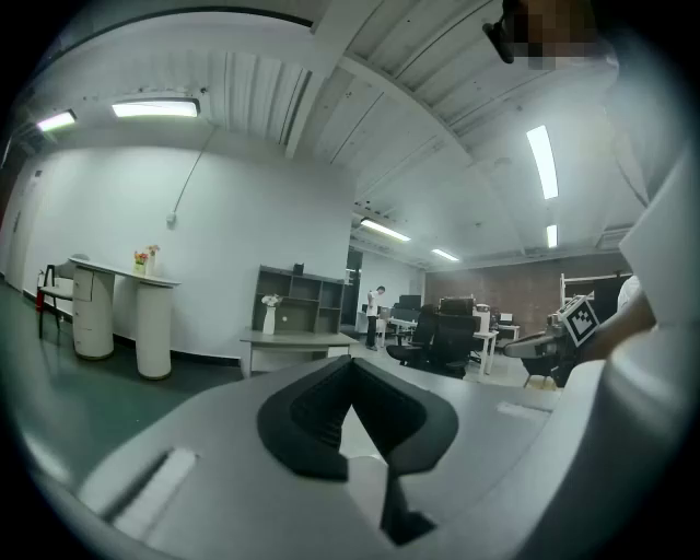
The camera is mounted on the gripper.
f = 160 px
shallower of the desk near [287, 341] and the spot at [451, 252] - The desk near [287, 341].
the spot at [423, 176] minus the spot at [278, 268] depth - 0.49 meters.
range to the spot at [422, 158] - 1.78 meters.
